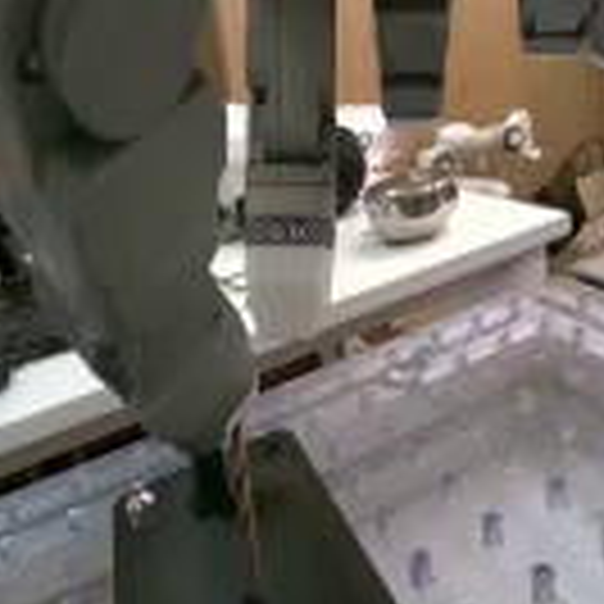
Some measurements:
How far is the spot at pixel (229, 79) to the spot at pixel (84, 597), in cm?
That's roughly 230.4 centimeters.
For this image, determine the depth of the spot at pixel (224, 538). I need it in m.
Close to 0.202 meters.
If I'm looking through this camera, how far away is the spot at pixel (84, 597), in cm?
21.9 centimeters.
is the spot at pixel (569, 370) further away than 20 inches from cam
no
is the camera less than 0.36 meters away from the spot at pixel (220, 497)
yes
